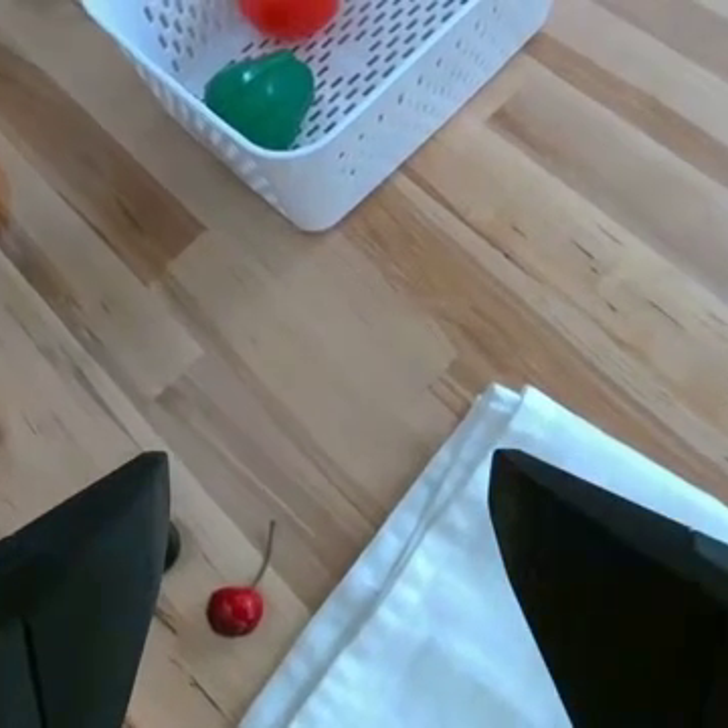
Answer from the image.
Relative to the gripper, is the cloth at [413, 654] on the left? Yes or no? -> no
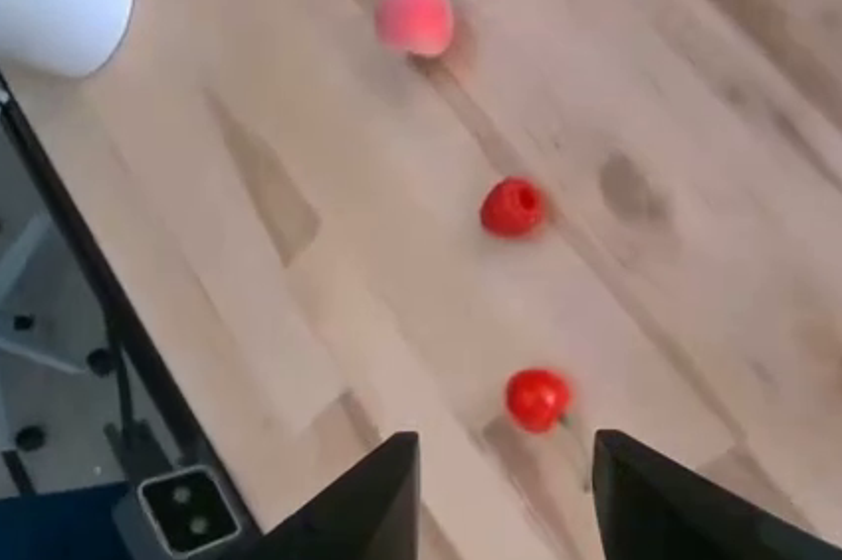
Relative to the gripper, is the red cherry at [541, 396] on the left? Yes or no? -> no
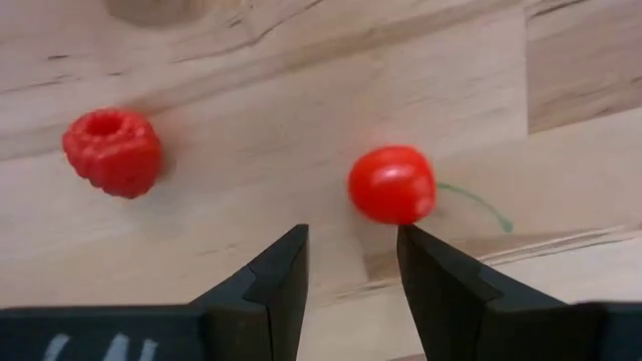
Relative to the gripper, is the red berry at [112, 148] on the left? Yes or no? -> yes
